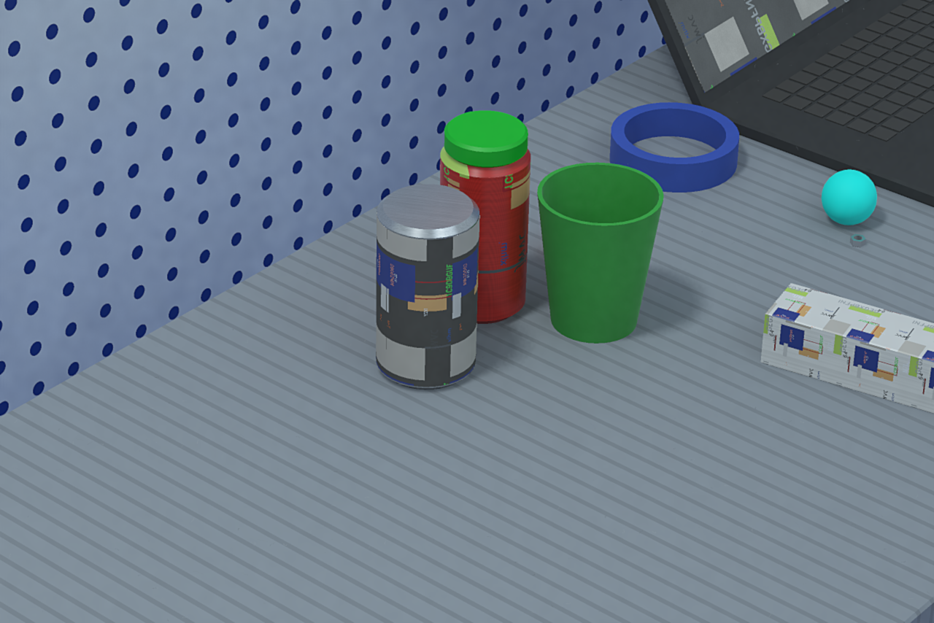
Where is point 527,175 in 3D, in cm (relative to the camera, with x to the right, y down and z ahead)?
(4.0, -9.0, 189.2)

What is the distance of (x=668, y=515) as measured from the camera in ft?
5.767

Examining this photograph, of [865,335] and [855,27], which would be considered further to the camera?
[855,27]

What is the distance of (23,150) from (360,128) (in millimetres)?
383

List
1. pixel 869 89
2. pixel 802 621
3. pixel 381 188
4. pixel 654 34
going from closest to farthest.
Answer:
1. pixel 802 621
2. pixel 869 89
3. pixel 381 188
4. pixel 654 34

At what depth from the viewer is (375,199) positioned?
2407 mm

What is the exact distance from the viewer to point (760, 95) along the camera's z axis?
7.223ft

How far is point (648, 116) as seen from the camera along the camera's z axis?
7.064 feet

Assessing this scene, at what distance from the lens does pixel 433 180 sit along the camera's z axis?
210.3 centimetres

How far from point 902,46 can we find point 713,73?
17.8cm

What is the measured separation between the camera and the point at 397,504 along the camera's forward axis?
1.762 meters

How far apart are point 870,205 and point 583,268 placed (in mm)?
270

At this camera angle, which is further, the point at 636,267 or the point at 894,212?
the point at 894,212

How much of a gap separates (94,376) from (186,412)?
75mm

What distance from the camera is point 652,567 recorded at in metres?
1.712

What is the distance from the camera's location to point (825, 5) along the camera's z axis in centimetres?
230.4

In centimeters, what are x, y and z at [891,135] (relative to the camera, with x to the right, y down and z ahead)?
(31.9, -13.3, 214.9)
